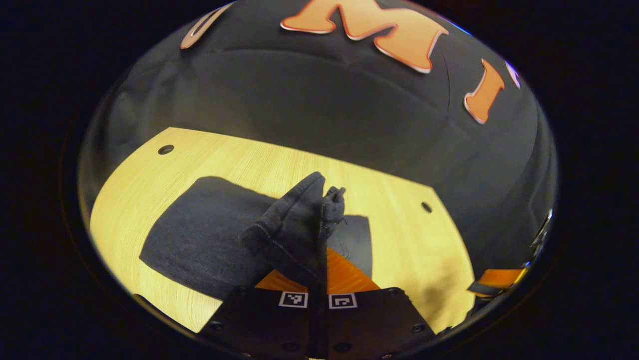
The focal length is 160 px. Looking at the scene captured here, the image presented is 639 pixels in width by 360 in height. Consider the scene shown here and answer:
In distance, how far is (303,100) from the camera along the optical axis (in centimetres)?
35.0

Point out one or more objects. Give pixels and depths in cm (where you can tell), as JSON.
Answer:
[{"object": "black cloth wall", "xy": [324, 115], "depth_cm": 38.4}, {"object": "dark denim jeans", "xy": [199, 235]}, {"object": "wooden table", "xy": [150, 165]}]

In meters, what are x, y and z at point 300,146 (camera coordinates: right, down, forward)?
(-0.058, -0.134, 0.482)

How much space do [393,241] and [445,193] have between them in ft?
1.66

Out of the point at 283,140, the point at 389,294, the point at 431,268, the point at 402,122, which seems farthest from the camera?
the point at 283,140

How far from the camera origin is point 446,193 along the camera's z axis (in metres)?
0.58

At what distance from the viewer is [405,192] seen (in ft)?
1.69

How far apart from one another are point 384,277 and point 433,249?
8.48 inches

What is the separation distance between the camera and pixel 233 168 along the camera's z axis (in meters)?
0.38

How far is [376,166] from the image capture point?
52.9cm

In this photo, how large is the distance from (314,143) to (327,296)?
452 mm

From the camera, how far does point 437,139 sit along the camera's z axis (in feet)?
1.27

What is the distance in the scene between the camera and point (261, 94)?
0.34 meters

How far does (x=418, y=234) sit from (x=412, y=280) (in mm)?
161

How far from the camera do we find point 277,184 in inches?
14.88

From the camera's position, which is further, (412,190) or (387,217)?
(412,190)

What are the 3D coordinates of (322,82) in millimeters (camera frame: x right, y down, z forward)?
(9, -270, 305)

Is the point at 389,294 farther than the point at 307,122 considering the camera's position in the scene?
No
